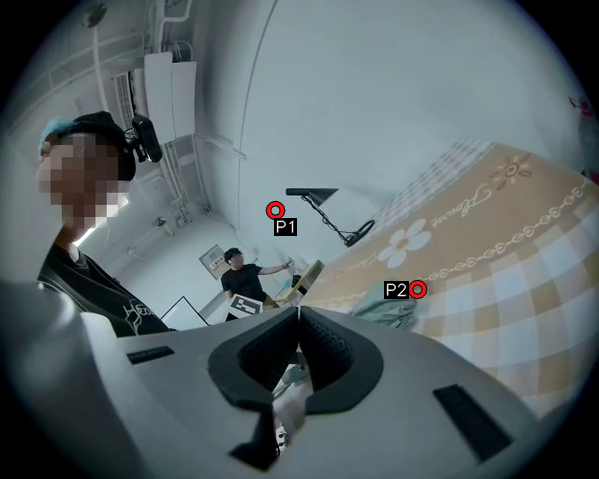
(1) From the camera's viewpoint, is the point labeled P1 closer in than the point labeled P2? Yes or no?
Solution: no
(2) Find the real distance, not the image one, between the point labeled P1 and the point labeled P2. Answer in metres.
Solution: 1.53 m
